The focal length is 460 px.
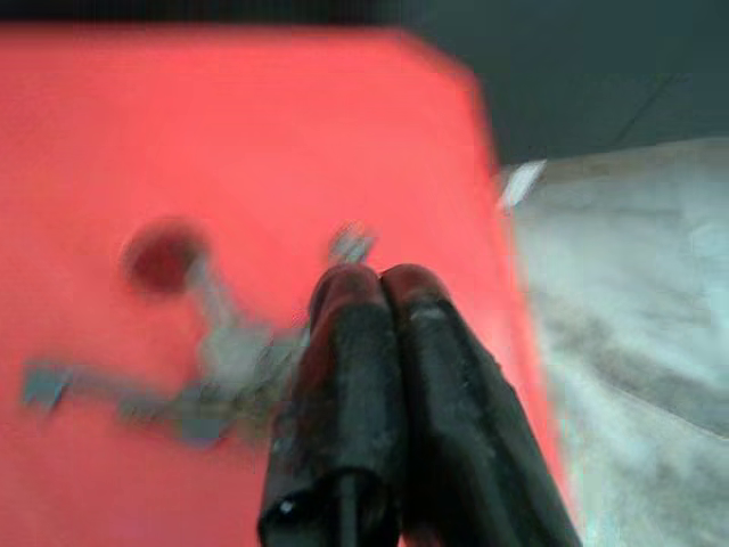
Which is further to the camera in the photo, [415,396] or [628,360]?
[628,360]

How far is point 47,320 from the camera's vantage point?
14.2 cm

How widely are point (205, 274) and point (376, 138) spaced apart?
0.283ft

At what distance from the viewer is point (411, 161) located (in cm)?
18.2

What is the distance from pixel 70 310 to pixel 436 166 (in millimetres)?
138

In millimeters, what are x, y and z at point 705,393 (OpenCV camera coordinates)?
(431, 160, 580)

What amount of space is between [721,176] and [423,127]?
0.864 metres

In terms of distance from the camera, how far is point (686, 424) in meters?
0.561

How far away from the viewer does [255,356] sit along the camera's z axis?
5.49 inches

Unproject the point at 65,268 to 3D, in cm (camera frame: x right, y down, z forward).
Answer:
(-10.0, 0.0, 15.2)

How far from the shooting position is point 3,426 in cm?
12.6

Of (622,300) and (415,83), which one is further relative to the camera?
(622,300)

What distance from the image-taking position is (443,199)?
0.174 meters

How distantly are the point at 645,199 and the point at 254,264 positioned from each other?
2.639ft

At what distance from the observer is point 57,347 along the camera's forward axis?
0.453 feet

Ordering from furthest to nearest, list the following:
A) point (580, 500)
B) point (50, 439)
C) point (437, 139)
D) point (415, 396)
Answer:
point (580, 500)
point (437, 139)
point (50, 439)
point (415, 396)

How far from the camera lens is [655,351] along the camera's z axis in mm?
605

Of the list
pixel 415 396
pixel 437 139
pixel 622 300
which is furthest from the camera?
pixel 622 300

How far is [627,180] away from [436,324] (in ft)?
2.844

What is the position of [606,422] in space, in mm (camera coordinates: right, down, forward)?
(295, 189, 560)

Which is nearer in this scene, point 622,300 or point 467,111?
point 467,111

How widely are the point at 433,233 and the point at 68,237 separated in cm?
12.7

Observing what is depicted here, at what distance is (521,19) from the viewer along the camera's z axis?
0.961 feet
